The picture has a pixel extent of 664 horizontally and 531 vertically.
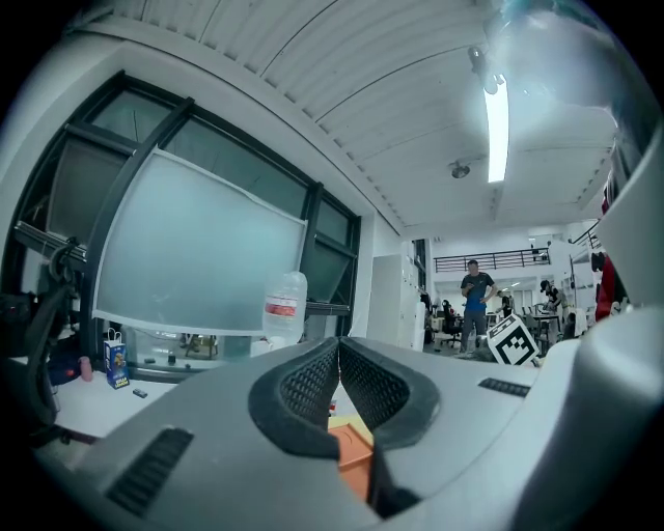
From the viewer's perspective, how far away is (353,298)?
85.56 inches

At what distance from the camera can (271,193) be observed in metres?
1.533

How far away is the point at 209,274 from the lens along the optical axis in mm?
1013

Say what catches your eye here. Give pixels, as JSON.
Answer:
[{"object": "person", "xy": [476, 295]}, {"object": "box", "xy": [353, 456]}]

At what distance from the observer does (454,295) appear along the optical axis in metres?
4.788

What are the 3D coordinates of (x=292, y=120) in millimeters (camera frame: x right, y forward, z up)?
(-396, 1150, 1352)

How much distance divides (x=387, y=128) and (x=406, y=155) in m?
0.427

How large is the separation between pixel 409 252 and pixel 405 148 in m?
2.672

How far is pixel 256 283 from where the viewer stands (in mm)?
1314

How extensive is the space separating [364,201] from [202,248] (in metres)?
2.020

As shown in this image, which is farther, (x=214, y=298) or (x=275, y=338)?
(x=214, y=298)

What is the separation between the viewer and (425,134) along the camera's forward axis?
123.2 cm

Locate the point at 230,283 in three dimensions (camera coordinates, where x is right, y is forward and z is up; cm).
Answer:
(-84.0, 114.0, -16.2)

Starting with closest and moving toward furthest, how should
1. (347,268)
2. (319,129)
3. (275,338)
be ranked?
(275,338), (319,129), (347,268)

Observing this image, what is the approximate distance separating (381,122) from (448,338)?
5000 mm

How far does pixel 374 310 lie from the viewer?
1.941 meters

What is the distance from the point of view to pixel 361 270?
7.322ft
